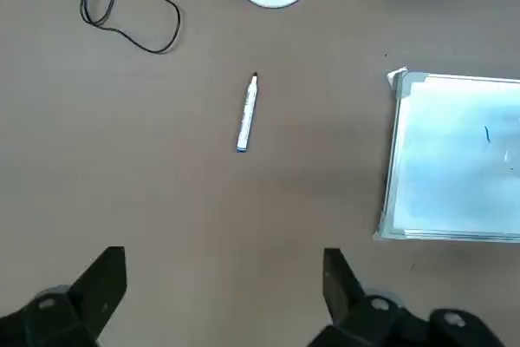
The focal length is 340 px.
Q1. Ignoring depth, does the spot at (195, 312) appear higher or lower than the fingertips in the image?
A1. lower

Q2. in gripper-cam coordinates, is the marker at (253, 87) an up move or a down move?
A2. up

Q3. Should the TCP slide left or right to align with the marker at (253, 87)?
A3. right

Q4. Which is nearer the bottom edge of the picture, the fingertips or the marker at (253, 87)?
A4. the fingertips

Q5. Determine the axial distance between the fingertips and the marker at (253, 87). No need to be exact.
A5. ~0.43 m

